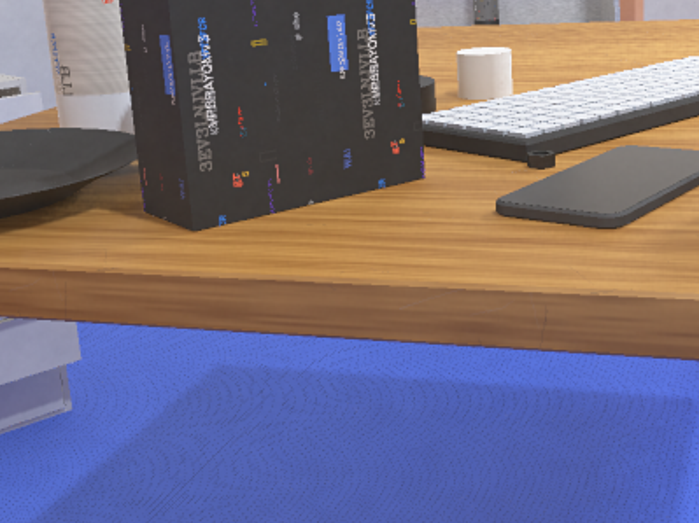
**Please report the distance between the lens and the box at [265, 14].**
about 62.3 cm

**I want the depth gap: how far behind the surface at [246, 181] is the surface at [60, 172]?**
about 14.7 cm

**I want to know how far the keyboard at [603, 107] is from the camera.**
about 80.9 cm

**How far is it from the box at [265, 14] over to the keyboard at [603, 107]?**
about 29.4 cm

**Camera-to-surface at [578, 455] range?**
about 205.5 cm

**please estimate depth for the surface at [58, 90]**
about 89.0 cm

